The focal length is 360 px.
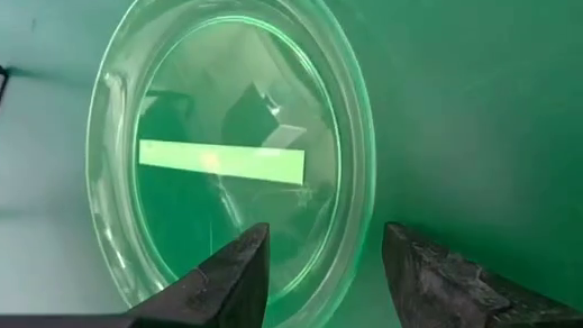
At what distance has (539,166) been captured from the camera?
85mm

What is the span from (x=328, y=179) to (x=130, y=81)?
0.118m

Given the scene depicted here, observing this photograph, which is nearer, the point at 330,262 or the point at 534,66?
the point at 534,66

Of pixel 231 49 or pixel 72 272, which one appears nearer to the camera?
pixel 231 49

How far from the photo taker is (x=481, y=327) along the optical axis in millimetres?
61

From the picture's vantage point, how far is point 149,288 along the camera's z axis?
0.585ft

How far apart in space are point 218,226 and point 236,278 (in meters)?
0.086

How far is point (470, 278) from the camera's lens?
68 mm

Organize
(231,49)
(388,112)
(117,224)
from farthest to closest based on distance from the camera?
(117,224) → (231,49) → (388,112)

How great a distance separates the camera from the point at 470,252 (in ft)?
0.312

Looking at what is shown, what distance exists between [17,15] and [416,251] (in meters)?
0.313

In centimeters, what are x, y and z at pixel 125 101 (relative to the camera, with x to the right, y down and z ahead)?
(-8.3, -3.1, 18.4)

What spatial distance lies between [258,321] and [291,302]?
0.050 meters

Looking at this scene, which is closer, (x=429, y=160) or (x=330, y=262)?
(x=429, y=160)

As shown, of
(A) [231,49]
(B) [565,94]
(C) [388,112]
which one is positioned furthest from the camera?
(A) [231,49]

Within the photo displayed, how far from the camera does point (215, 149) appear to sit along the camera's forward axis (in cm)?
15.1

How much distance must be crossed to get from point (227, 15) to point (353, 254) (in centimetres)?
10.2

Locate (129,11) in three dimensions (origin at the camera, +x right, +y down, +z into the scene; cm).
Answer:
(-7.7, -7.2, 17.7)

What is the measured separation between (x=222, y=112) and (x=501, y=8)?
10.1 cm

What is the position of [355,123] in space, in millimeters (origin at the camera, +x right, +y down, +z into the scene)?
(20, -13, 115)

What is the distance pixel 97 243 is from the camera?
0.213 meters

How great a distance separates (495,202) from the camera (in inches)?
3.55

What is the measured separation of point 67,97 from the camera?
0.739 ft
